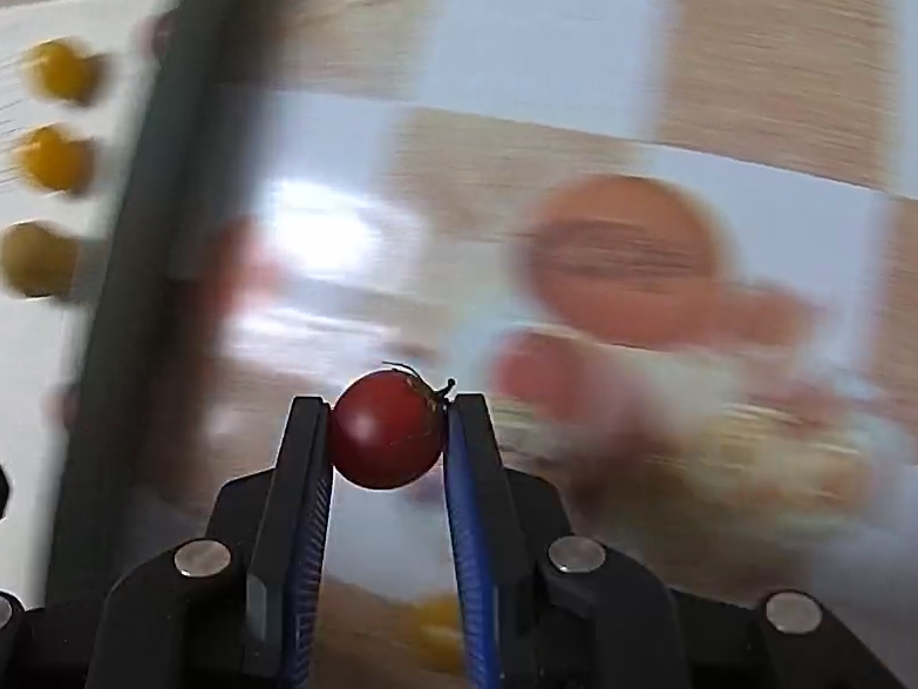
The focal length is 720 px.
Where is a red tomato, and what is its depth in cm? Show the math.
Pixel: (391, 420)
Endpoints: (387, 369), (387, 488)
Apparent size = 488 - 369 = 119 px
Real size ≈ 2.0 cm
Distance = focal length · real size / apparent size = 720 · 2.0 / 119 = 12.1 cm
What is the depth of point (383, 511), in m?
0.17
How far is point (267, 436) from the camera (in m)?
0.19
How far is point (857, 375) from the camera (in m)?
0.14
